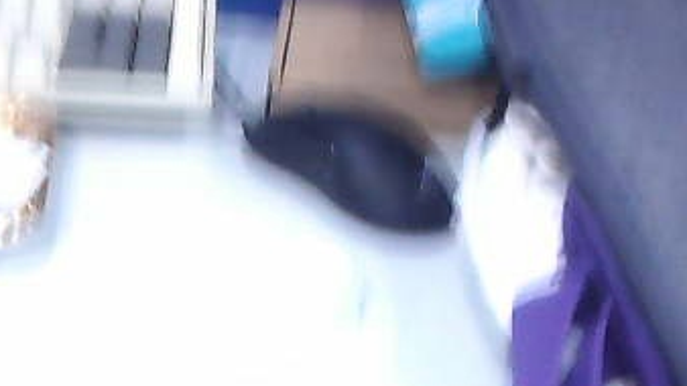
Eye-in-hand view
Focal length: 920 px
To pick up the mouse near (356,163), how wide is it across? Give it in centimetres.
Close to 5.3 centimetres.
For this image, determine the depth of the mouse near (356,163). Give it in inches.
17.3 inches or so.
